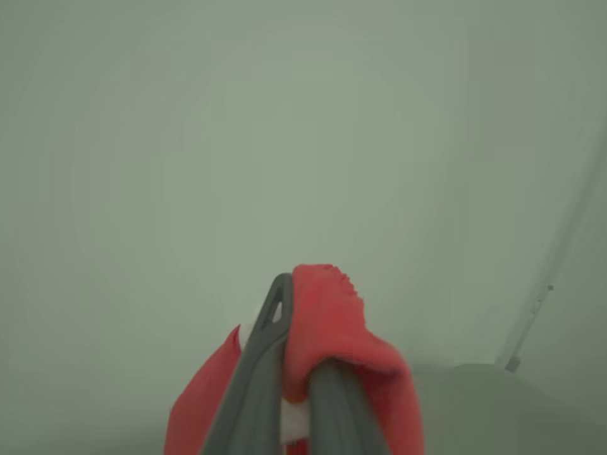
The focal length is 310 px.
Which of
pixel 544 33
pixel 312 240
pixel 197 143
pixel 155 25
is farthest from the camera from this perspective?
pixel 544 33

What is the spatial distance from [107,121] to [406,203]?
1.543ft

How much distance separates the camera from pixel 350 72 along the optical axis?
0.42 m

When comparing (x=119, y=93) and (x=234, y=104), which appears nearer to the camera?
(x=119, y=93)

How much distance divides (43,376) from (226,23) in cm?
47.7

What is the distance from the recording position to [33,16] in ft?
0.87

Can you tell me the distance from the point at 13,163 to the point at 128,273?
6.33 inches

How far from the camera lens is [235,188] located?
407mm

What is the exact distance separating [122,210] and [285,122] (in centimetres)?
22.3

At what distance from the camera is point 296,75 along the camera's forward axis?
1.294ft

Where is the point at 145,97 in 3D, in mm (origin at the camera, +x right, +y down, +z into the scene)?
(-166, -136, 327)

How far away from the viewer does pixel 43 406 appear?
37.4 cm

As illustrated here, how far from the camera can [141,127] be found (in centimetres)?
33.5

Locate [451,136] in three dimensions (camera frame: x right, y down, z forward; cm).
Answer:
(25.3, -15.6, 56.3)

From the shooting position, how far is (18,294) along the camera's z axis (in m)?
0.32

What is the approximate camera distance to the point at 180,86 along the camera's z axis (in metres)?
0.34

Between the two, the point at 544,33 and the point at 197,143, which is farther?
the point at 544,33
